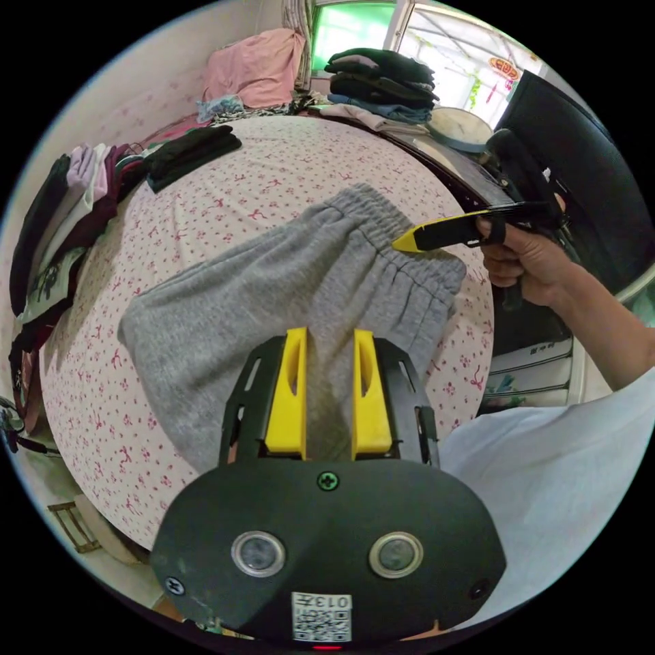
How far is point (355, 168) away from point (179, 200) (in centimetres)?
51.9

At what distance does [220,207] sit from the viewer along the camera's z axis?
0.353 m

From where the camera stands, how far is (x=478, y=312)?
0.349 metres

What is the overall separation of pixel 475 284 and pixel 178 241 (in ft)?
2.249

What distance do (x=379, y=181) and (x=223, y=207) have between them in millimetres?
423

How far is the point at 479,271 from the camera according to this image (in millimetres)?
389

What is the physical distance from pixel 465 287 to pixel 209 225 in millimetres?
588

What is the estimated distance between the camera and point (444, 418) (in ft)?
0.901

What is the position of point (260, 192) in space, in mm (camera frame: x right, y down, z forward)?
(-173, -339, 378)

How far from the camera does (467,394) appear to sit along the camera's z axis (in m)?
0.292

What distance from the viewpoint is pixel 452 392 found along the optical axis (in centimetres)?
29.0

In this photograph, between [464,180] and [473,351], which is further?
[464,180]

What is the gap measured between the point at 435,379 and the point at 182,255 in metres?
0.539

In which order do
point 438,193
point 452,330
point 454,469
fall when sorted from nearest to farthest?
point 454,469 < point 452,330 < point 438,193

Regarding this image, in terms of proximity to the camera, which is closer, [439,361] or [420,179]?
[439,361]

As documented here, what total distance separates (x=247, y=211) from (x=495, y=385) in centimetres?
130.4

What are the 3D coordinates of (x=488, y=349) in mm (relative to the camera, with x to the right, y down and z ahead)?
(331, 37, 326)

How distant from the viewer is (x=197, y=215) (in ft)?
1.123

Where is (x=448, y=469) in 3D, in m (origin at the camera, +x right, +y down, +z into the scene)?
(0.200, 0.234, 0.241)

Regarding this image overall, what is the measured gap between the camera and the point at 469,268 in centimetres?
38.5

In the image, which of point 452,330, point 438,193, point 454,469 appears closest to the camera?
point 454,469

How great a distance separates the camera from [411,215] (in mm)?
409
